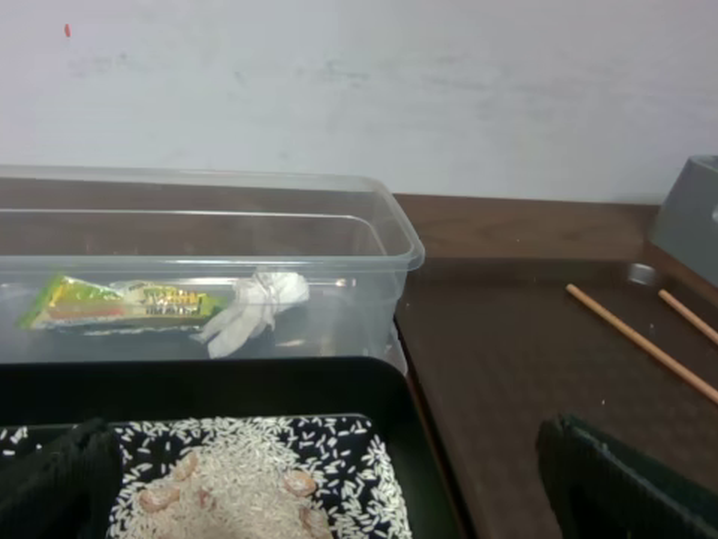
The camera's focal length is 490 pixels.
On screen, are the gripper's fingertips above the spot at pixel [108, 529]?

yes

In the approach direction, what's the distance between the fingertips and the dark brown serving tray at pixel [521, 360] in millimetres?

about 226 mm

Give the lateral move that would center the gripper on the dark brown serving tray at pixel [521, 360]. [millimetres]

145 mm right

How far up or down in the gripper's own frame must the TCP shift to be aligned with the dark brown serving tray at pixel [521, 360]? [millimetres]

147 mm down

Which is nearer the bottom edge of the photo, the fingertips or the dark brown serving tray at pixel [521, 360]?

the fingertips

